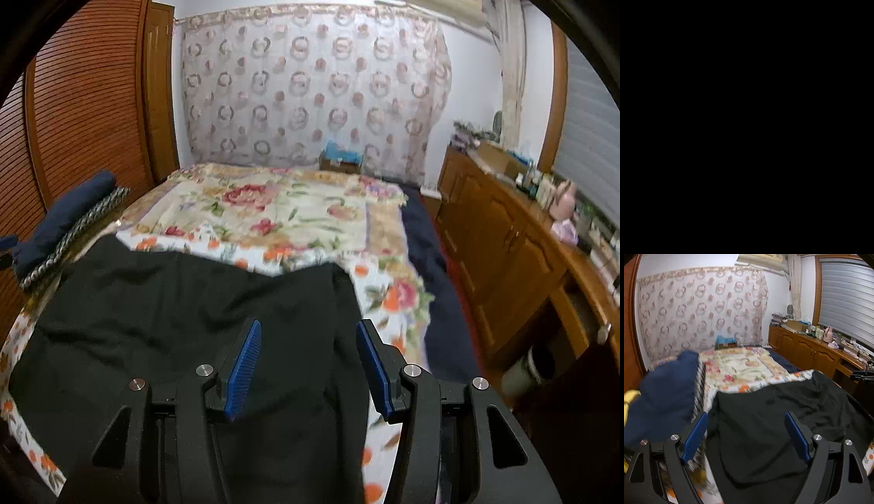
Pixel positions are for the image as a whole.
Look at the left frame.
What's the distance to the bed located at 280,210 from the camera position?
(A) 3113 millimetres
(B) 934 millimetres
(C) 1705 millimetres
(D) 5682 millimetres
(B) 934 millimetres

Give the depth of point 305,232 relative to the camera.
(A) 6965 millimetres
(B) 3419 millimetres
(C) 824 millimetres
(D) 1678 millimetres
(C) 824 millimetres

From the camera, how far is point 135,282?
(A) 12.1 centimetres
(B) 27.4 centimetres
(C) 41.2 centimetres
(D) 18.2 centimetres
(B) 27.4 centimetres

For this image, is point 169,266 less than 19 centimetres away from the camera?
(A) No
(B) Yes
(A) No

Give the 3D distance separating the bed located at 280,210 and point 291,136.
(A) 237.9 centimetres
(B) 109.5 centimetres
(B) 109.5 centimetres

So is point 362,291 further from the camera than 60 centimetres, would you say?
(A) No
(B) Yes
(A) No

